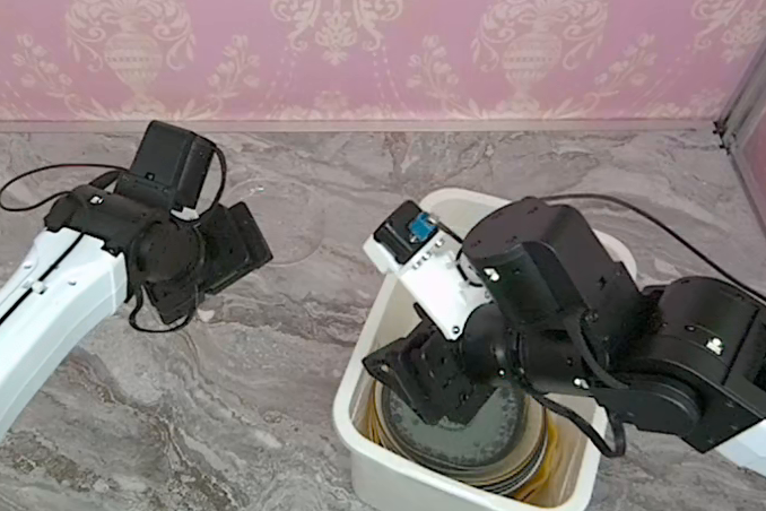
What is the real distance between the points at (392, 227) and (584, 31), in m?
0.71
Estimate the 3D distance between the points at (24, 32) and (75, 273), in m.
0.69
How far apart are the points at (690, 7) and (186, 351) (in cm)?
79.3
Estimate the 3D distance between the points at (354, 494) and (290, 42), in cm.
59.7
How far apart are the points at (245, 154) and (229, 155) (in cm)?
2.3
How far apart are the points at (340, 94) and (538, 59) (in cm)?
28.3
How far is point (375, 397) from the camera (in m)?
0.88
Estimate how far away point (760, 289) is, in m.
1.06
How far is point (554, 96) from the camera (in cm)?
123.7
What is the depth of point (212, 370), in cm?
98.4
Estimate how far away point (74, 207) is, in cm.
60.8
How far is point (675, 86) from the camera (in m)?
1.22
